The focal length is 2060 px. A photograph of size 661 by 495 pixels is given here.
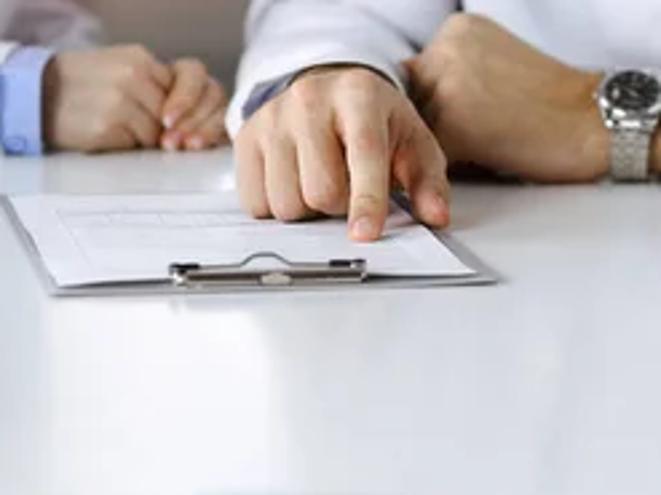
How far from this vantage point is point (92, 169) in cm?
160

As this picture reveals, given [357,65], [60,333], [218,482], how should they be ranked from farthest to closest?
[357,65], [60,333], [218,482]

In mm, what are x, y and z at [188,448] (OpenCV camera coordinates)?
(-57, 81, 837)

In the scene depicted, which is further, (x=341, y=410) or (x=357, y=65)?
(x=357, y=65)

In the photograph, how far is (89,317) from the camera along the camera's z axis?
106 centimetres

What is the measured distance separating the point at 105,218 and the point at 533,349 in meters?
0.41

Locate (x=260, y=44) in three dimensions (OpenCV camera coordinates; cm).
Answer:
(-6, -17, 170)

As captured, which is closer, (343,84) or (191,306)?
(191,306)

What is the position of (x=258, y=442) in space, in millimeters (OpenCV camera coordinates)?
(-29, 79, 845)

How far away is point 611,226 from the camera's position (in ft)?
4.37

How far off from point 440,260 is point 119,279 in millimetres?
189

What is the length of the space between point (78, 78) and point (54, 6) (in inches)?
16.0

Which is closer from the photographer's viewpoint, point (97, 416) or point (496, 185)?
point (97, 416)

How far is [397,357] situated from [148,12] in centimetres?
132

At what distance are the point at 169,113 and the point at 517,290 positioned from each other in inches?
24.9

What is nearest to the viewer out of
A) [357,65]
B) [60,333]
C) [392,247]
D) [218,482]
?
[218,482]

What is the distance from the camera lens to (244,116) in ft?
5.11

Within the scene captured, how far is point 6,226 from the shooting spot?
1.32 metres

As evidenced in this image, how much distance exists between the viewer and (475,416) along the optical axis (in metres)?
0.88

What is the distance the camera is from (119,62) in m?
1.71

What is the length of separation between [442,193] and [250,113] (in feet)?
0.86

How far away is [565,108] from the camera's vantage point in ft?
5.03

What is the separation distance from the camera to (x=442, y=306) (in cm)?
109
